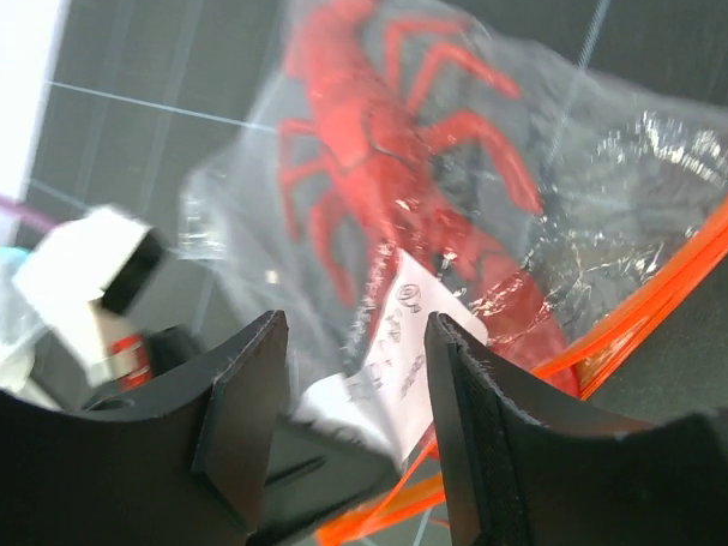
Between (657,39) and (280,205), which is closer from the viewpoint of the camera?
(657,39)

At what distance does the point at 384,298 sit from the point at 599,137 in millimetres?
127

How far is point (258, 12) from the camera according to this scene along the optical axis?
1.129 feet

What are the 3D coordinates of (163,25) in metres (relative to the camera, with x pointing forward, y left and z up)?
(0.404, 0.175, 0.216)

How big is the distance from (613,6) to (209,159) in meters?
0.279

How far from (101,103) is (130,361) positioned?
374mm

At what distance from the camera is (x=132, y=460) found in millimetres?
52

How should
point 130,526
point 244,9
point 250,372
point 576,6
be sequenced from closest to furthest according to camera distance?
1. point 130,526
2. point 250,372
3. point 576,6
4. point 244,9

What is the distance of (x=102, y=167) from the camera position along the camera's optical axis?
44.0 cm

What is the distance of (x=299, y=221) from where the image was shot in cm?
31.1

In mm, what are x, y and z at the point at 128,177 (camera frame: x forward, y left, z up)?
(416, 210, 86)

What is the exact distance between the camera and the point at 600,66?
0.727 ft

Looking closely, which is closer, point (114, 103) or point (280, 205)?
point (280, 205)

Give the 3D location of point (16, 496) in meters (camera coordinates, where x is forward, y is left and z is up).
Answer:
(0.040, 0.030, -0.019)

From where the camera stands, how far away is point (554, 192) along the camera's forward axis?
0.229 m

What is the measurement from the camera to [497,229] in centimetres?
24.3

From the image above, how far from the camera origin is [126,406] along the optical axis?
0.073 meters

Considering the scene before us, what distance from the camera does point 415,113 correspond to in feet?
0.889

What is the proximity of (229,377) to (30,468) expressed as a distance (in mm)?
51

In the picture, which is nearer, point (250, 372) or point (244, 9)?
point (250, 372)

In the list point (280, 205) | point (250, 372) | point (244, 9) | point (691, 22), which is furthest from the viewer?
point (244, 9)

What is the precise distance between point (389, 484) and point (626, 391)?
114 mm

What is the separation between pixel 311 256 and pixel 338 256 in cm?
2.2
